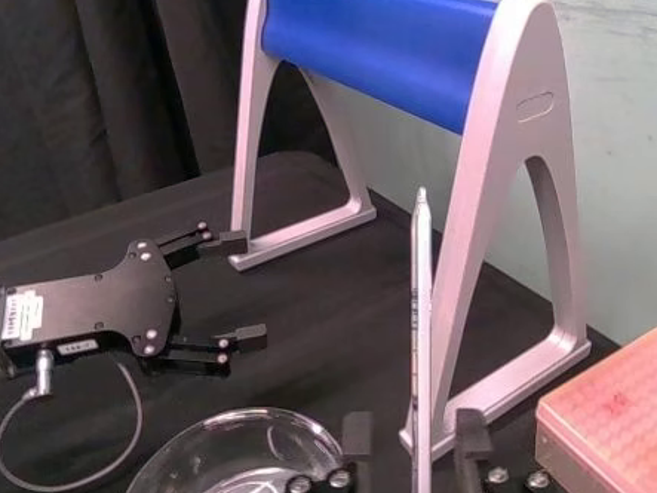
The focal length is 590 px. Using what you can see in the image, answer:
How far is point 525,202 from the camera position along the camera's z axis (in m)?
0.852

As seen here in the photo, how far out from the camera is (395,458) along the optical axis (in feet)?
1.272

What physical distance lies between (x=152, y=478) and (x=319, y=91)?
1.299 ft

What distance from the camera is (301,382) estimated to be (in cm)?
45.4

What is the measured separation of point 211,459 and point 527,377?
0.232m

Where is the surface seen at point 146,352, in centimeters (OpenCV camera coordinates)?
(-10.4, 6.0, 34.6)

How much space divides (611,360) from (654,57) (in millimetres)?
395

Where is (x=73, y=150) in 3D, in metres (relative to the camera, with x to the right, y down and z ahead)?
(-0.466, -0.177, 1.106)

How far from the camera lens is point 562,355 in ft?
1.367

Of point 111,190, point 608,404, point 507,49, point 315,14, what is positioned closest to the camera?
point 507,49

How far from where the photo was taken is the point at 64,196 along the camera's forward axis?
1.163m

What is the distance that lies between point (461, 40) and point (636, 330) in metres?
0.620

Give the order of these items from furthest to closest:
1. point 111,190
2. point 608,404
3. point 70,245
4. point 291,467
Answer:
1. point 111,190
2. point 70,245
3. point 608,404
4. point 291,467

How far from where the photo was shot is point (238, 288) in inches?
22.15

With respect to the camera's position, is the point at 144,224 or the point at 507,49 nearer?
the point at 507,49

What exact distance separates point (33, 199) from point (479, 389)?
1.062 meters

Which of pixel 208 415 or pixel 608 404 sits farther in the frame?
pixel 208 415

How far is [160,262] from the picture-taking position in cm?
38.3

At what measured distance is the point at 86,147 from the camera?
109.4 centimetres

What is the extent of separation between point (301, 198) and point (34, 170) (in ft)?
2.334

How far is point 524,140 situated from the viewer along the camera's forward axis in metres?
0.293

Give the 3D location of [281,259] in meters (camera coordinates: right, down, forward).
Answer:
(-0.047, 0.012, 0.595)

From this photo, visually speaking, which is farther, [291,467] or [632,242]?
[632,242]
